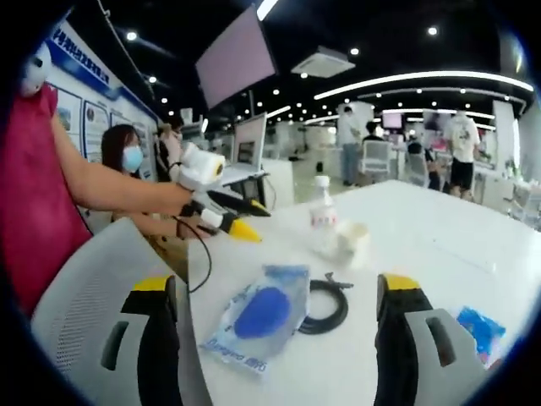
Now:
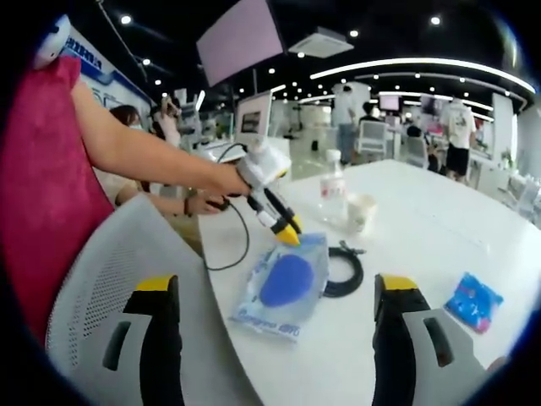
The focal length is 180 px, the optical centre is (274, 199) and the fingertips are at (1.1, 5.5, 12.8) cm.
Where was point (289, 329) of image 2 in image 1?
[255, 364]
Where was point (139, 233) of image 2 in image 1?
[121, 255]
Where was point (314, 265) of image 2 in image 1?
[293, 299]
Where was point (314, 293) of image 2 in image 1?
[288, 328]
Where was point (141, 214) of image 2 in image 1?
[124, 237]
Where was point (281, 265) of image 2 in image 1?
[260, 297]
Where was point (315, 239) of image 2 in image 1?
[298, 272]
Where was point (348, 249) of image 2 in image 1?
[334, 282]
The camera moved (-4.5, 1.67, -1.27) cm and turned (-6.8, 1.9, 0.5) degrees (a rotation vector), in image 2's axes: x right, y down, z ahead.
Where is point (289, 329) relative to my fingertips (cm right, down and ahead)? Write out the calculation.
In image 1: (255, 364)
Lens distortion: too large to triangulate
Estimated depth: about 18.1 cm
Right of the camera: about 2.0 cm
Down from the camera: about 16.3 cm
From the fingertips = (right, down, depth) - fingertips = (2.0, 16.3, 18.1) - (1.1, 5.5, 12.8) = (0.9, 10.8, 5.3) cm
Is that point where the fingertips would close? no
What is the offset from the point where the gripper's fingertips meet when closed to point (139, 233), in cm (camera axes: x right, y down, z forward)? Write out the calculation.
In image 1: (121, 255)
Lens distortion: too large to triangulate
Estimated depth: about 20.3 cm
Right of the camera: about -19.4 cm
Down from the camera: about 4.8 cm
From the fingertips = (right, down, depth) - fingertips = (-19.4, 4.8, 20.3) - (1.1, 5.5, 12.8) = (-20.5, -0.7, 7.5) cm
Is that point where the fingertips would close? no
